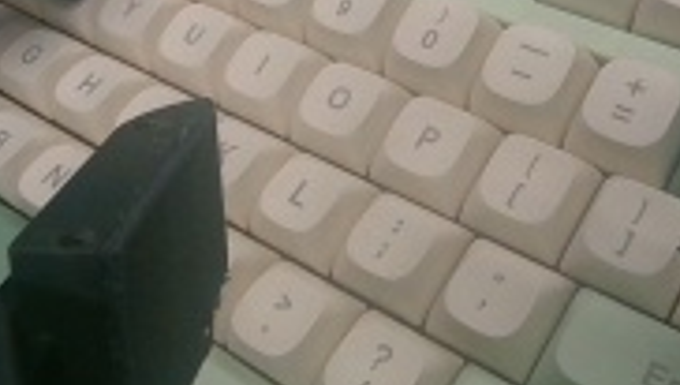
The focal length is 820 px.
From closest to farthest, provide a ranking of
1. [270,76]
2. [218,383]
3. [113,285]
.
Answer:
[113,285] < [218,383] < [270,76]

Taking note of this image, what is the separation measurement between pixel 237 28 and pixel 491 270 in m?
0.073

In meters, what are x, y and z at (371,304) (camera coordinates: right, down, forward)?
(0.005, 0.018, 0.133)

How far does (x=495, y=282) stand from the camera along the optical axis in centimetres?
12.3

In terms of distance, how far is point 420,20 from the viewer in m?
0.146

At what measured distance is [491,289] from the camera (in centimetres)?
12.3

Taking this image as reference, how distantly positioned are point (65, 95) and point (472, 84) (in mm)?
83

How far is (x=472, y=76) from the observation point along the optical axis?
14.2cm

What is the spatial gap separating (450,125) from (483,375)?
0.140 feet

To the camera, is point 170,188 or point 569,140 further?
point 569,140

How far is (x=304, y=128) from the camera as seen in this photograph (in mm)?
148

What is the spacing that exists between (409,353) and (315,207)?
3.0cm

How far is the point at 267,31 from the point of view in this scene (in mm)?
166

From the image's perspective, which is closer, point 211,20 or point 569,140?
point 569,140

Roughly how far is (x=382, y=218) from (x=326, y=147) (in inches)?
0.78

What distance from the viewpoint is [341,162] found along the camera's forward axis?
0.146 metres

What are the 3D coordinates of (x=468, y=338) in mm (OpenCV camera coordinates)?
(20, 22, 122)

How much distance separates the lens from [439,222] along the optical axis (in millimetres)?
131

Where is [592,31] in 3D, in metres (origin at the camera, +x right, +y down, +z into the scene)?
(0.045, -0.029, 0.141)

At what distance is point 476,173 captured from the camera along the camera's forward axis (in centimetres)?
13.5

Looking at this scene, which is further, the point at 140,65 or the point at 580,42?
the point at 140,65

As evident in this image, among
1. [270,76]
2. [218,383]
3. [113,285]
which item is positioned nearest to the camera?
[113,285]

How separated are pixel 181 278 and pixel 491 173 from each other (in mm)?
63
